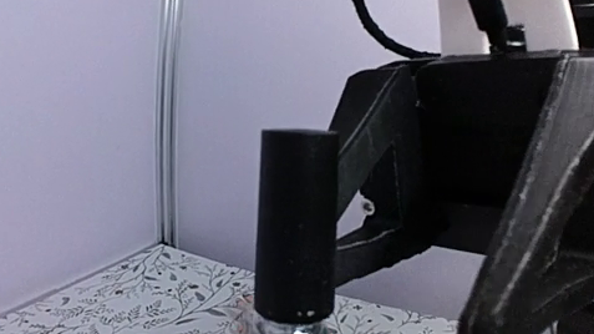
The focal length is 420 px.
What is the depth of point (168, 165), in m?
0.863
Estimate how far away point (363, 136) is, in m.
0.120
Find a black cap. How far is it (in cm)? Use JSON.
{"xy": [297, 224], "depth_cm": 7.1}
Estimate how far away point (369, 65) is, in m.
0.673
